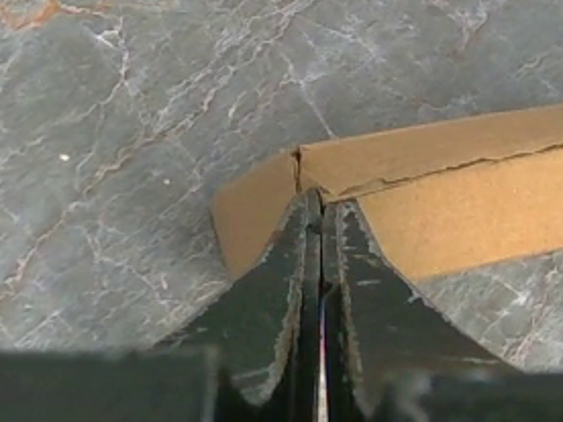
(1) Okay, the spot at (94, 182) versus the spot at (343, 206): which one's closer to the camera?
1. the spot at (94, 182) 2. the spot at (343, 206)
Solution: 2
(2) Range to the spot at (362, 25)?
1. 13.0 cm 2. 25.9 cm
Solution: 2
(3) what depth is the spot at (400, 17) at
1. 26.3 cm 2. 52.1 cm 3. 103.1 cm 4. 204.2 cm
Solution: 1
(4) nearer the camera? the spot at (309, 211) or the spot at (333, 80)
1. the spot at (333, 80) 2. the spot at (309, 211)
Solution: 2
